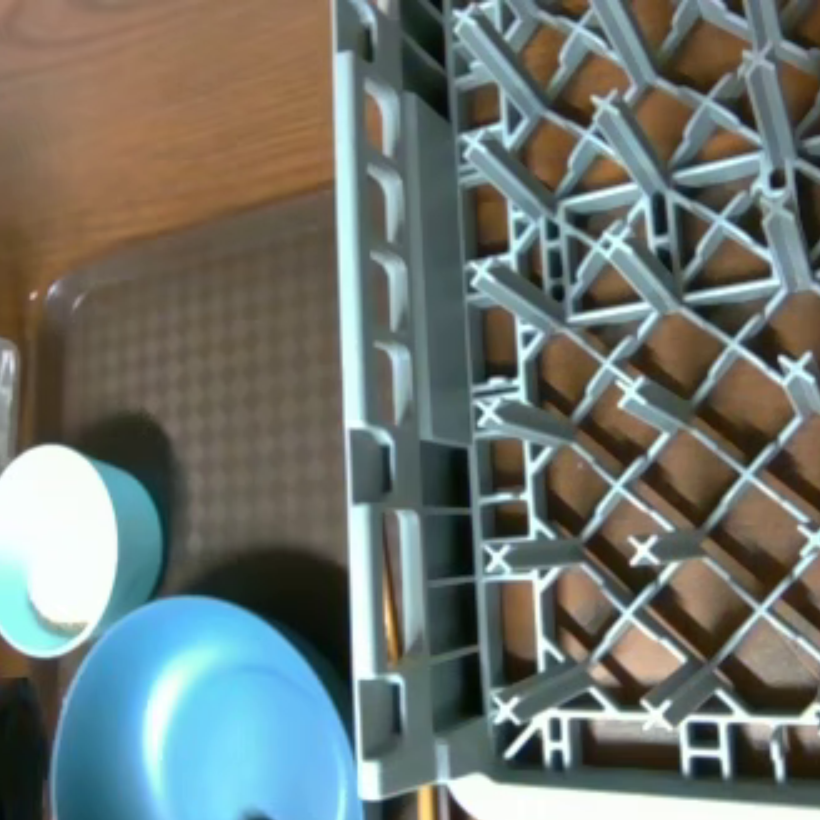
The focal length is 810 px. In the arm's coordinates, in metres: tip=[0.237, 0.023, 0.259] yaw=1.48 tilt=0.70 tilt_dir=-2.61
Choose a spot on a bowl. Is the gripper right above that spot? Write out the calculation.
Bowl: at (203, 736)
Where the gripper would land: (756, 605)
Offset right in the picture ≈ -0.297 m
Offset up in the picture ≈ -0.082 m
Picture right, in the arm's axes = (cos(yaw), sin(yaw)) = (cos(1.48), sin(1.48)) = (0.091, 0.996)
Picture up, in the arm's axes = (-sin(yaw), cos(yaw)) = (-0.996, 0.091)
Move = offset right × picture right + offset up × picture up = -0.297 × (0.091, 0.996) + (-0.082) × (-0.996, 0.091) = (0.055, -0.303) m
Target = tip + move = (0.237, 0.023) + (0.055, -0.303) = (0.292, -0.280) m
Distance to move = √(0.055² + (-0.303)²) = 0.308 m
Lined up (within 0.02 m)? 0.308 ≥ 0.02, so no
